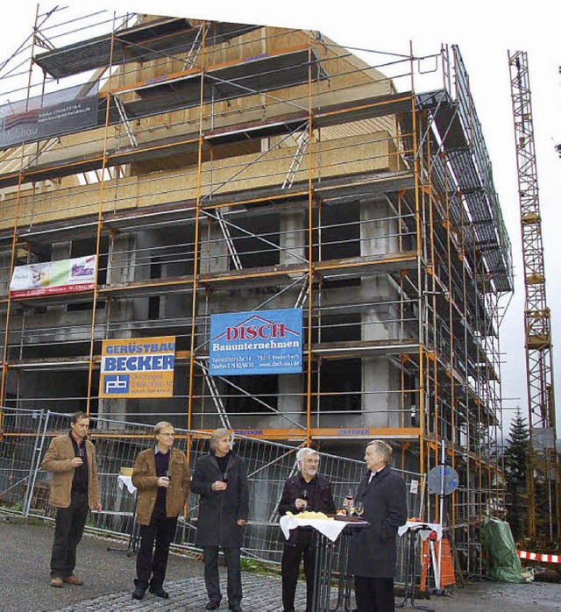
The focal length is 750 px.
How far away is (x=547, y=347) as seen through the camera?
4566cm

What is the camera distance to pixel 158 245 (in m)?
22.6

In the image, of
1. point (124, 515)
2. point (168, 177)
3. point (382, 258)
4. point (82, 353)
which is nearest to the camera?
point (124, 515)

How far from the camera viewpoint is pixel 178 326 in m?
20.5

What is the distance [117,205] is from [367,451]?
672 inches

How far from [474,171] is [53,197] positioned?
1298 cm

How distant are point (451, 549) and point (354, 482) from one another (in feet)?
16.3

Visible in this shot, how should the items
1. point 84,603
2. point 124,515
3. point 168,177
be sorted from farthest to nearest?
1. point 168,177
2. point 124,515
3. point 84,603

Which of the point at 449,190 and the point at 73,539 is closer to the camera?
the point at 73,539

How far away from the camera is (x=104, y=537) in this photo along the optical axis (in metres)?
10.9

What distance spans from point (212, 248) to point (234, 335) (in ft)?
12.4

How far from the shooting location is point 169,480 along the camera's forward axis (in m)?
7.32

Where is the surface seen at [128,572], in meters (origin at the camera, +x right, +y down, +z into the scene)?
(-1.70, 2.99, 8.34)

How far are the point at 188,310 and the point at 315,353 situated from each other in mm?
5968

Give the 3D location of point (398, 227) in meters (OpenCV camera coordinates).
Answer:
(3.07, -2.04, 19.44)

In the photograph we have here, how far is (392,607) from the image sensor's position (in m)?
5.96

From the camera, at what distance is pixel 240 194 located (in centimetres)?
1967

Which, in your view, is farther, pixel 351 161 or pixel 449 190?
pixel 449 190

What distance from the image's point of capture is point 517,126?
4747 cm

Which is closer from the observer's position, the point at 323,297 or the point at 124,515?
the point at 124,515

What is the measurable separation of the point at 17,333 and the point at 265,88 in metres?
10.6

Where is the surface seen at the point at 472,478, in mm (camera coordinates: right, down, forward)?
(6486, 5833, 25266)

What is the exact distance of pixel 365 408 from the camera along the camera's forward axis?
18.1m
